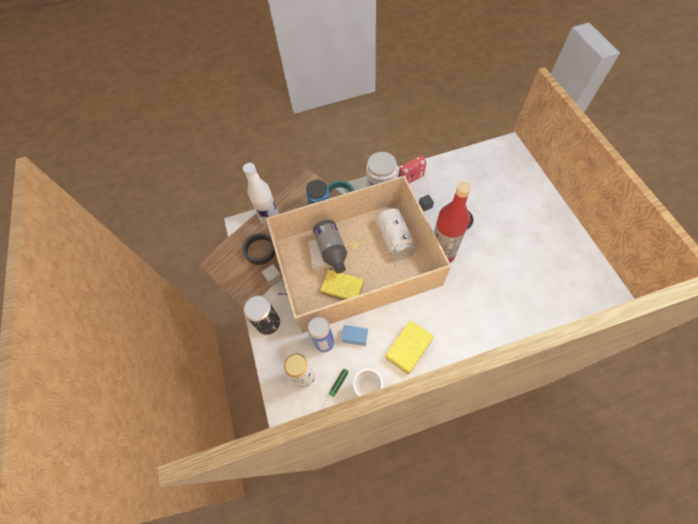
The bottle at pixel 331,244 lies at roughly 1030 millimetres from the camera.
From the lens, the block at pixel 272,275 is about 1075 millimetres away.
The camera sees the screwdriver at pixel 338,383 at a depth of 958 millimetres.
